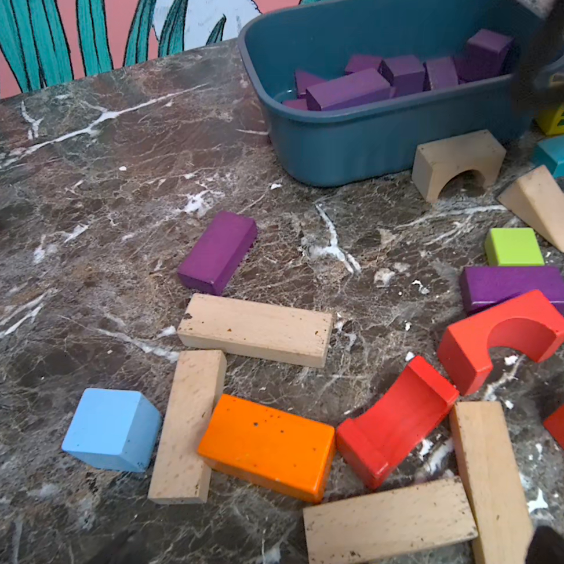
Should a person facing the camera turn right to look at the light blue cube at column 117, row 420? -> yes
Claim one: the light blue cube at column 117, row 420 sits left of the orange block at column 276, row 449. Claim two: the light blue cube at column 117, row 420 sits right of the orange block at column 276, row 449. Which claim is true, the first claim or the second claim? -> the first claim
